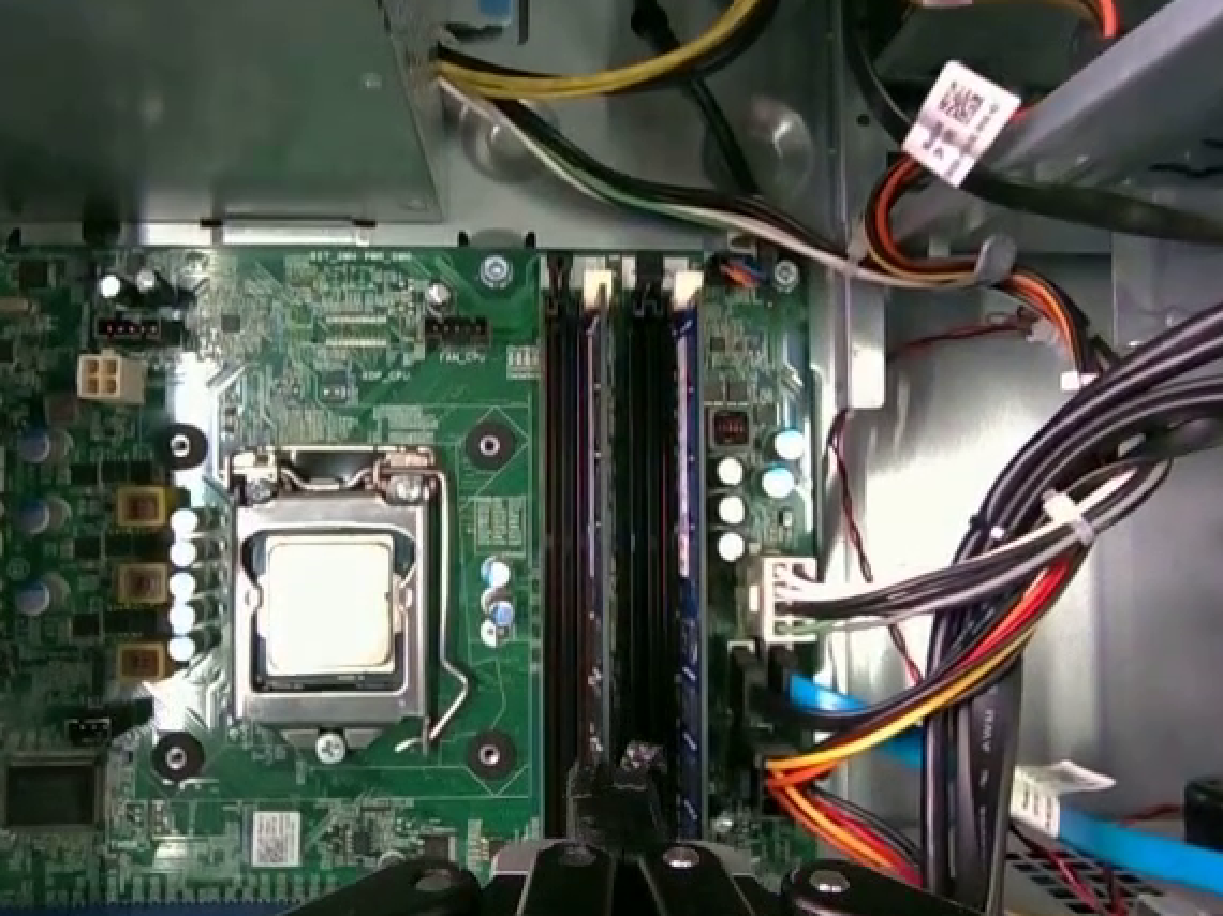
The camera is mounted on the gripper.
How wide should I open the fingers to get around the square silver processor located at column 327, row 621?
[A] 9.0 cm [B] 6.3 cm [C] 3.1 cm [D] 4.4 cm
[C]

